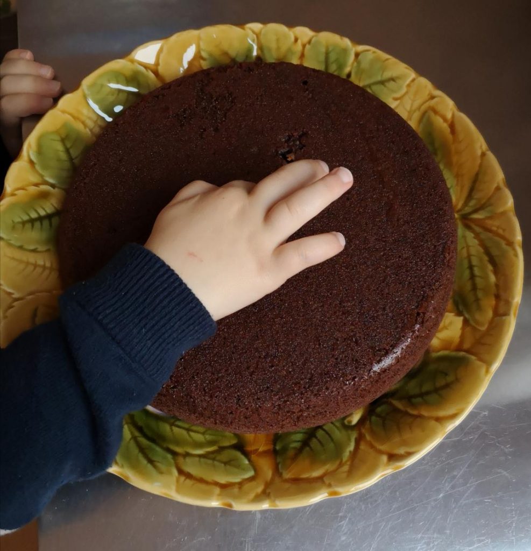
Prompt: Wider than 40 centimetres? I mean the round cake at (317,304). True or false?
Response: False.

